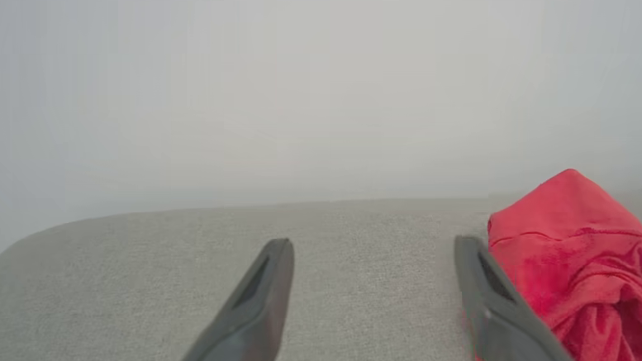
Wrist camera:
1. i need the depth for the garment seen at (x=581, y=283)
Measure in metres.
~0.250 m
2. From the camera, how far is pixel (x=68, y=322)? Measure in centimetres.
~36.1 cm
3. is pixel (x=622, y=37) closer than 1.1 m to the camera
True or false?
true
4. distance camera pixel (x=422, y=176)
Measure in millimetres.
~626 mm
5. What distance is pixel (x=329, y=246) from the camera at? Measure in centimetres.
~40.8 cm
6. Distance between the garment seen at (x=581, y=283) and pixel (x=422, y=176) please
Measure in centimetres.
~38.4 cm
